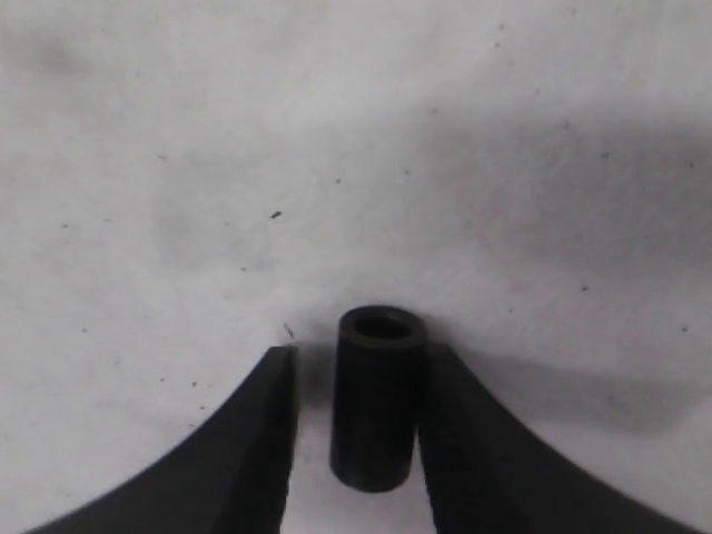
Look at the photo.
Compute the real length of the sleeve at column 378, row 399.
A: 1.4cm
B: 3.7cm
C: 2.3cm

B

